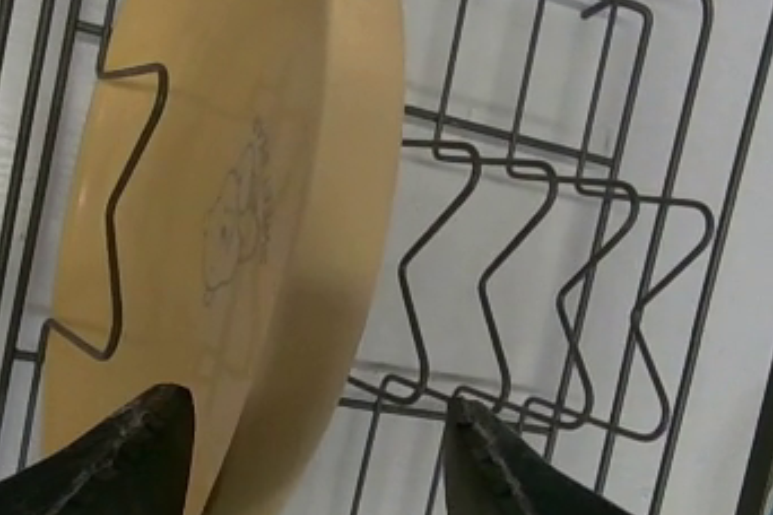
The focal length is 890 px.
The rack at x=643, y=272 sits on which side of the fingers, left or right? right
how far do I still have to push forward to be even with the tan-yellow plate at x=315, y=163 1.9 cm
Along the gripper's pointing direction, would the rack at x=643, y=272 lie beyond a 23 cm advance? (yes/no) no
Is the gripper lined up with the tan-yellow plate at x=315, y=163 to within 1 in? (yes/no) no
